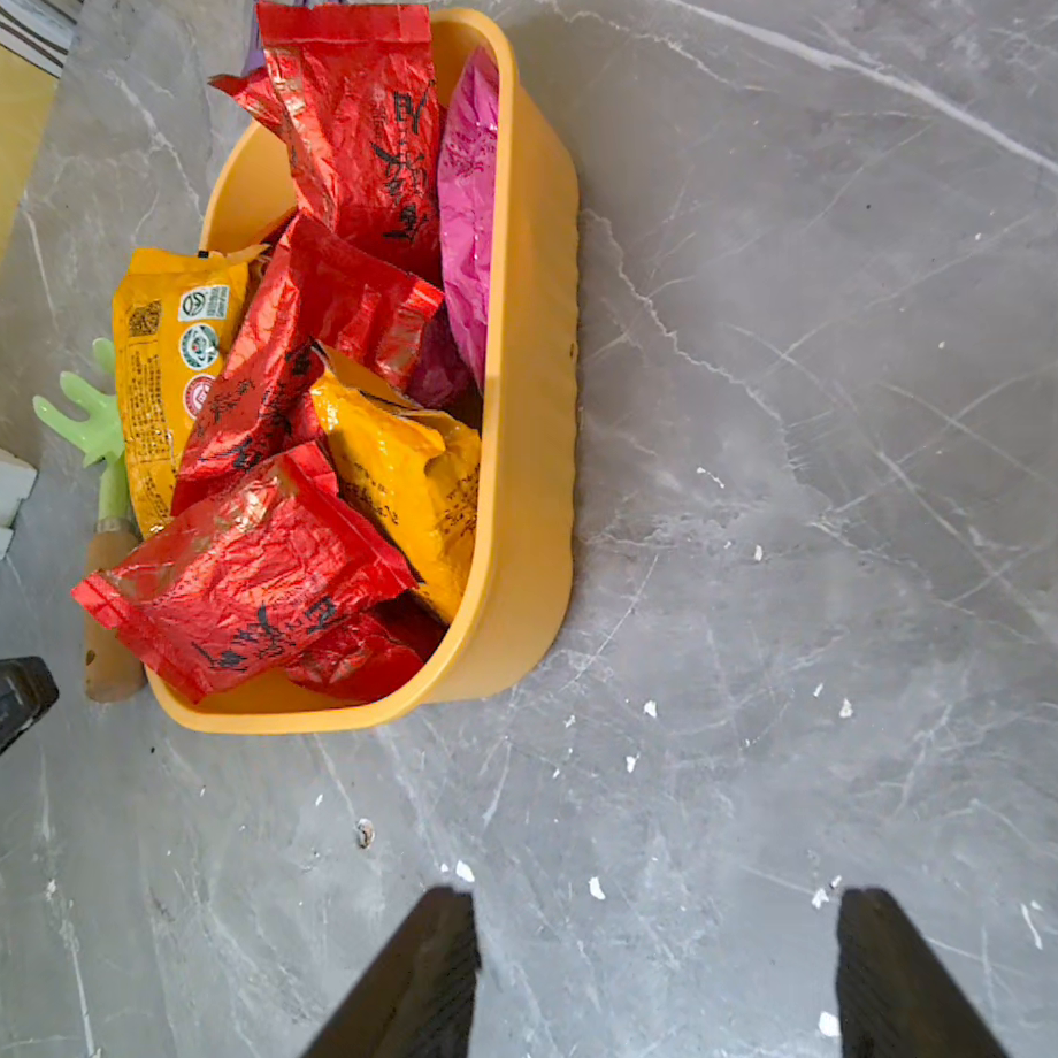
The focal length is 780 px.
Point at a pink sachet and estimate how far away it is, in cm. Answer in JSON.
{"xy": [468, 135], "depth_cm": 28.8}
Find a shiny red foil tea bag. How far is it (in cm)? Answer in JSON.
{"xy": [337, 298], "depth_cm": 25.4}
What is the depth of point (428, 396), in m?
0.277
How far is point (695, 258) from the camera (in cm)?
29.3
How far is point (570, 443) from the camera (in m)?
0.287
